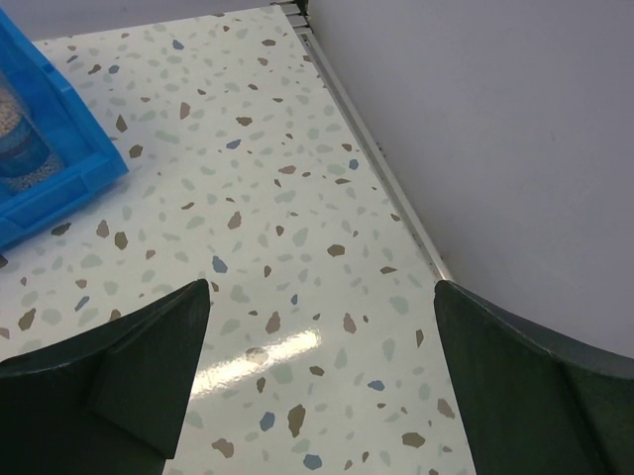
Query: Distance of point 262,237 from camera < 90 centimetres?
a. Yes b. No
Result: a
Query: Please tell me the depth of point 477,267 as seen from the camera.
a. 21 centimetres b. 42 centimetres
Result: b
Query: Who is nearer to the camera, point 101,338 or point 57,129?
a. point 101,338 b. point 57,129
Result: a
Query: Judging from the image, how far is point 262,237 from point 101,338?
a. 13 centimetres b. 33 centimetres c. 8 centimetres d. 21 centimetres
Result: b
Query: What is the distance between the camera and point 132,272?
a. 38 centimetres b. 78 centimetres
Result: a
